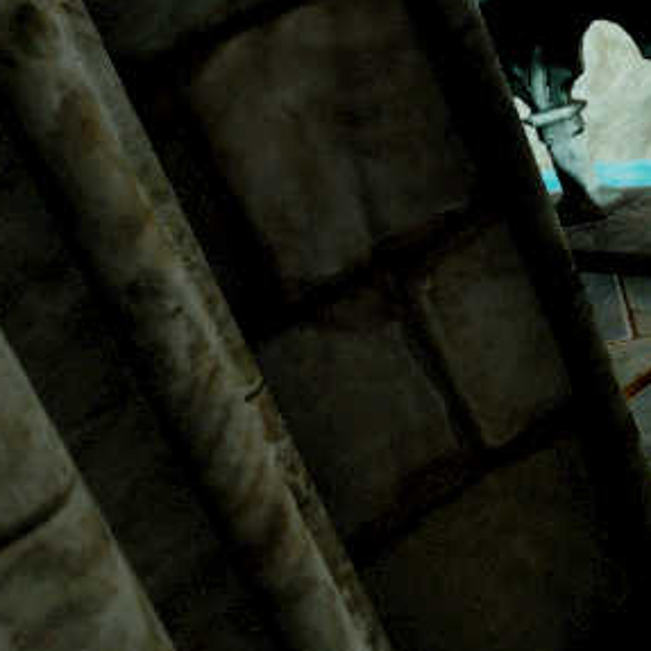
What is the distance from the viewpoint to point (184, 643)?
76 centimetres

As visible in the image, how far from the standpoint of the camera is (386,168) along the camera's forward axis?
1.22m

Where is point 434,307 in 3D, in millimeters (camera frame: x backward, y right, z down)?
(-1301, 182, -40)

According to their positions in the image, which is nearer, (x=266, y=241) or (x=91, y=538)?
(x=91, y=538)

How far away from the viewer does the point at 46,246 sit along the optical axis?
64 centimetres

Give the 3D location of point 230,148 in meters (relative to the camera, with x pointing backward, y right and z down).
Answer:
(-1.10, -0.15, -0.28)

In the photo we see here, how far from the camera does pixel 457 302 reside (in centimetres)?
132

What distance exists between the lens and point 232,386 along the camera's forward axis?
723 millimetres

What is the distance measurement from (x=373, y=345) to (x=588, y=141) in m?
27.4

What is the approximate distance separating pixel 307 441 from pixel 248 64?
615mm

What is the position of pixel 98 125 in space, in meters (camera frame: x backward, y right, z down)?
(-0.62, -0.21, -0.18)

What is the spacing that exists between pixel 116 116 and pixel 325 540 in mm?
628

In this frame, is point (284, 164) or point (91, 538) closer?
point (91, 538)

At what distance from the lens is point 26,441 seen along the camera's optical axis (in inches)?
20.5

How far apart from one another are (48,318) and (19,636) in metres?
0.26

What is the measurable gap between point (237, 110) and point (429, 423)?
2.08 ft

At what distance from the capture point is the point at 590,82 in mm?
27910

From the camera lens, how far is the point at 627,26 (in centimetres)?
307

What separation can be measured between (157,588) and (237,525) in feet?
0.33

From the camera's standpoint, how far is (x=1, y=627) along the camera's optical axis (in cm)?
52
